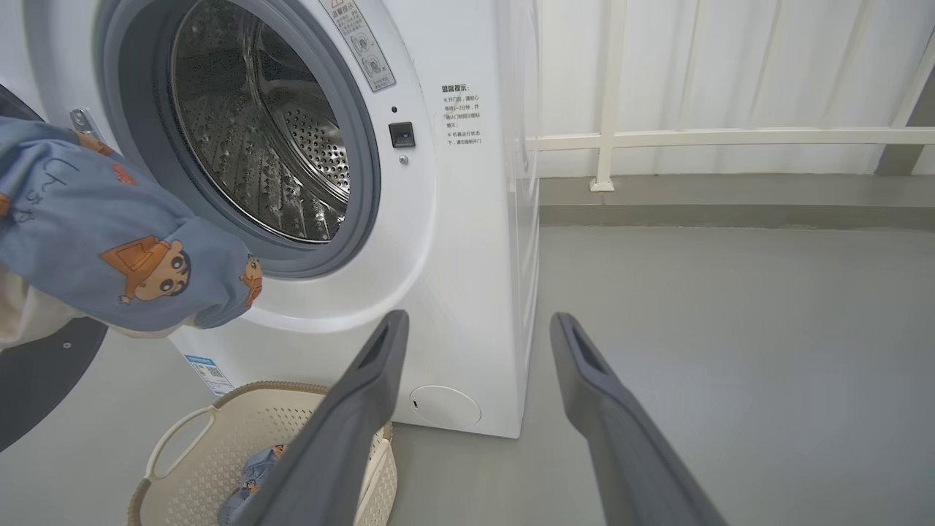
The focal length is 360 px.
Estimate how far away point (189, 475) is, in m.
0.456
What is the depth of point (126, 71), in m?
0.356
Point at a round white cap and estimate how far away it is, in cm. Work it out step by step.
Location: (445, 407)
Endpoints: (409, 396), (479, 419)
Span in the image = sqrt((479 - 409)^2 + (419 - 396)^2) = 74 px
Actual span ≈ 10.3 cm
Distance = focal length * actual span / span in the image = 360 * 10.3 / 74 = 50.1 cm
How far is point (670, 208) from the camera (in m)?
1.006
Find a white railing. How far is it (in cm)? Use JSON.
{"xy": [730, 136], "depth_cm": 98.0}
